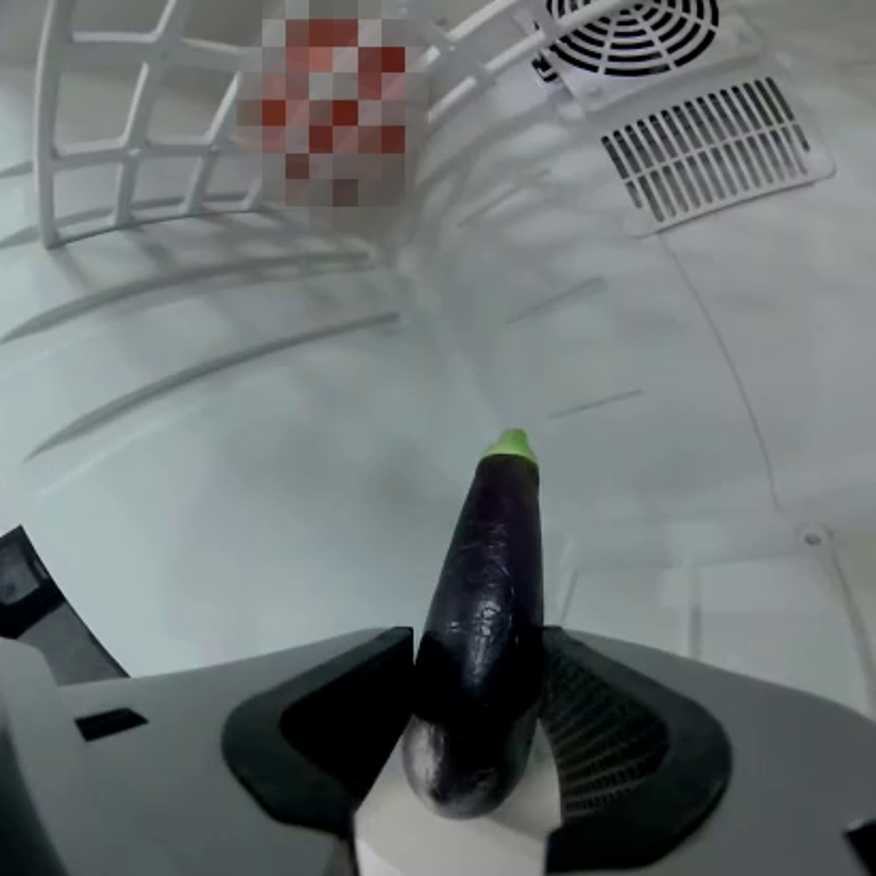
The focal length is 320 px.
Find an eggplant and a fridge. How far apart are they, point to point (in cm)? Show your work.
Eggplant: pixel (487, 582), depth ~ 10.9 cm
Fridge: pixel (327, 414), depth ~ 13.1 cm
Gap in the image plane ~ 9.3 cm
Depth gap = 13.1 - 10.9 = 2.2 cm
Straight-line distance = sqrt(gap in the image plane**2 + depth gap**2) = sqrt(9.3**2 + 2.2**2) = 9.6 cm
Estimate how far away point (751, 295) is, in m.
0.102
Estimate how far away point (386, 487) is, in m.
0.151
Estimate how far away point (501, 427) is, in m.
0.187
